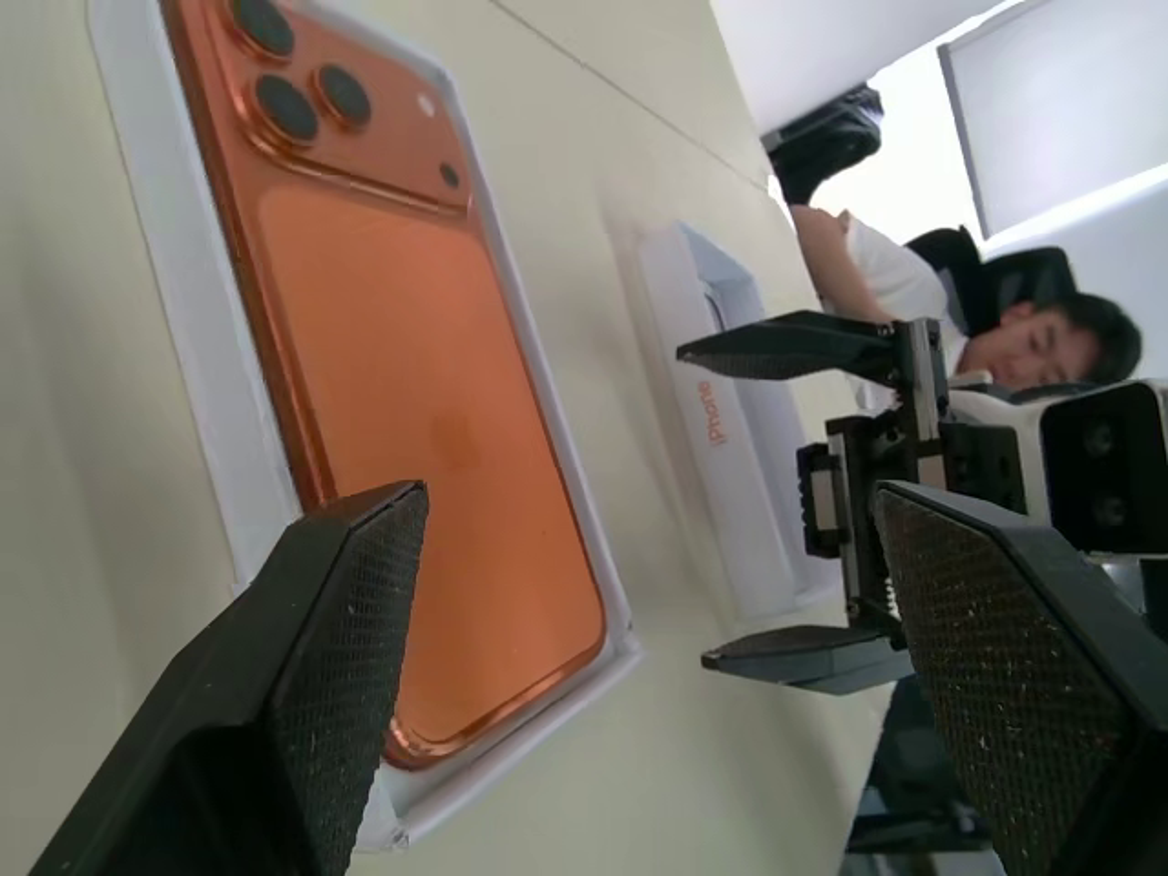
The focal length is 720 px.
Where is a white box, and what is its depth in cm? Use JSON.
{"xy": [743, 427], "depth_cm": 31.5}
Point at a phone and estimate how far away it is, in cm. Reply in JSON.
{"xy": [334, 154], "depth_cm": 14.4}
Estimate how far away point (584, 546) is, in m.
0.178
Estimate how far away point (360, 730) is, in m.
0.076
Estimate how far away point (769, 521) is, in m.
0.308
